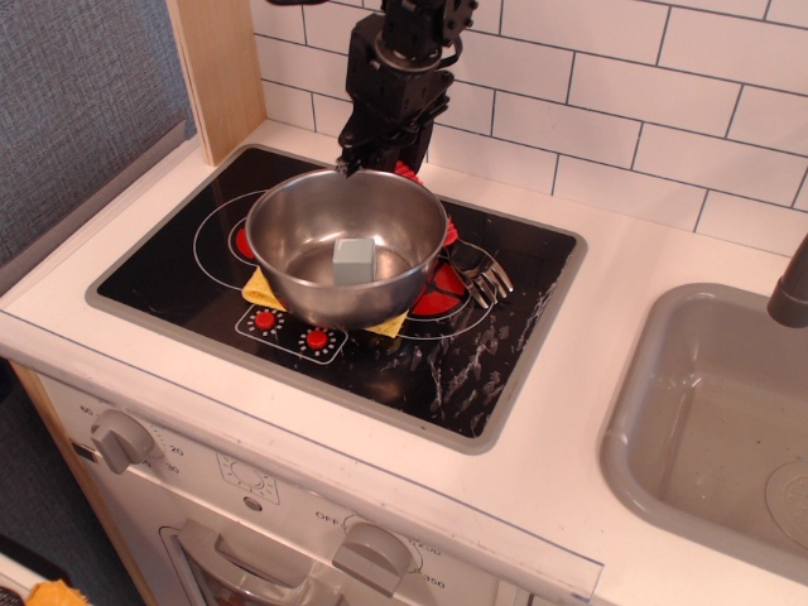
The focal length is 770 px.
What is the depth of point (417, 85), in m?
0.466
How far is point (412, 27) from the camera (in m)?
0.427
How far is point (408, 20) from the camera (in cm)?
42.6
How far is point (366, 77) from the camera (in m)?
0.471
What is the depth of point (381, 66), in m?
0.456
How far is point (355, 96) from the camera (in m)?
0.486
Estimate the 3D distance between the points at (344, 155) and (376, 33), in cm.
7.5
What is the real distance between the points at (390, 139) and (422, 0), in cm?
10.0
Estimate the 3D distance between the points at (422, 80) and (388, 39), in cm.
3.5
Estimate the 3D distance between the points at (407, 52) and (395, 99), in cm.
3.2
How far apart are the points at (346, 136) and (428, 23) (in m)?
0.084
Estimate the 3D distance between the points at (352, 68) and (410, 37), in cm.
5.6
